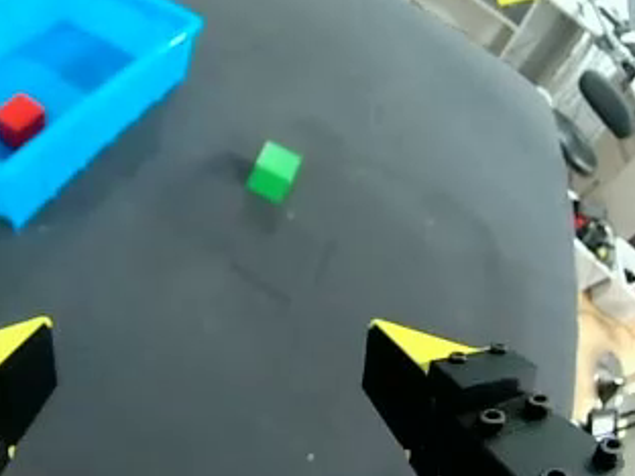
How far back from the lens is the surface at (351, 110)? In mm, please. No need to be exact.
In this image, the depth of the surface at (351, 110) is roughly 455 millimeters.
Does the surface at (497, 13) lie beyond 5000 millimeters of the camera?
Nope.
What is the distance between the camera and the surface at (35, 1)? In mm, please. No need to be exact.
The z-distance from the camera to the surface at (35, 1) is 288 millimeters.
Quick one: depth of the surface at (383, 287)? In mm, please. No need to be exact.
The range from the camera to the surface at (383, 287) is 349 millimeters.
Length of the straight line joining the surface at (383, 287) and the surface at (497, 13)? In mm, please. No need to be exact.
The distance of the surface at (383, 287) from the surface at (497, 13) is about 2706 millimeters.
